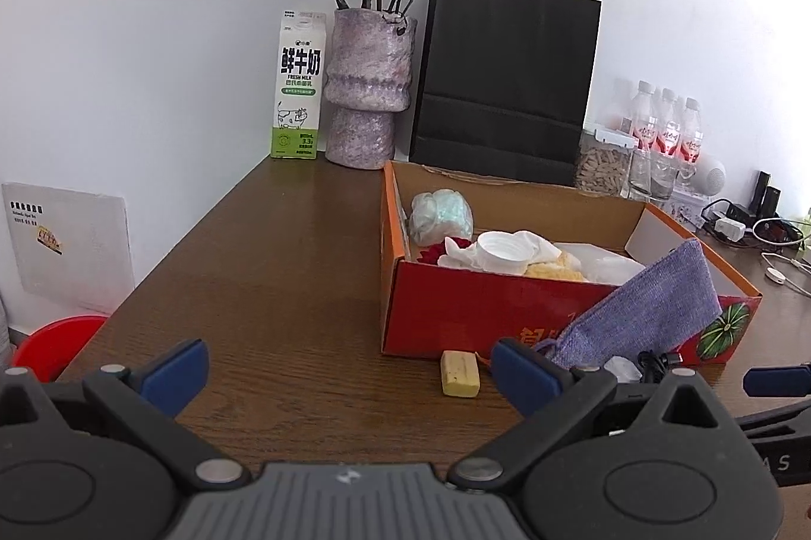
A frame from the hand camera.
Question: Can you estimate how wide the milk carton actually is?
[a] 6.9 cm
[b] 12.4 cm
Answer: a

Question: When you look at this photo, can you tell me which of the two, the milk carton or the red cardboard box, is positioned farther away from the camera that took it?
[a] the milk carton
[b] the red cardboard box
Answer: a

Question: How distant is the black paper bag at (507,50) from the milk carton at (299,82)?
[a] 31.4 cm
[b] 46.6 cm
[c] 21.2 cm
Answer: a

Question: Which sits in front relative to the camera, the yellow eraser or the black paper bag?
[a] the black paper bag
[b] the yellow eraser
Answer: b

